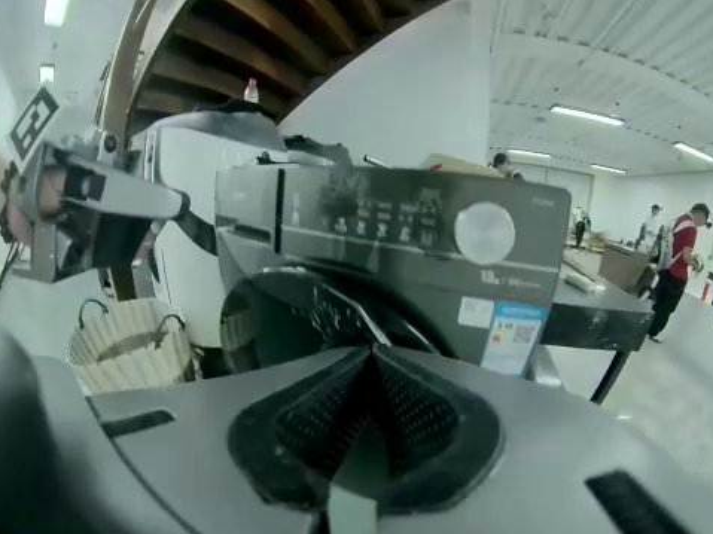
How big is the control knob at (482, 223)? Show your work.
Physical size ≈ 6.6 cm
Edge pixels: (477, 202), (492, 262)
Apparent size = √((492 - 477)² + (262 - 202)²) = 62 px
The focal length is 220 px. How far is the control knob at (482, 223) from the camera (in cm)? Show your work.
Depth = focal length · physical size / apparent size = 220 · 6.6 / 62 = 23.4 cm
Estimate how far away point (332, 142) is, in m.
1.767
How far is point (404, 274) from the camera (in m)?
0.275
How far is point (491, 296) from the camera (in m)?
0.247
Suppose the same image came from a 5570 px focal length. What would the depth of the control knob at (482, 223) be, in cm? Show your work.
Depth = focal length · physical size / apparent size = 5570 · 6.6 / 62 = 592.9 cm
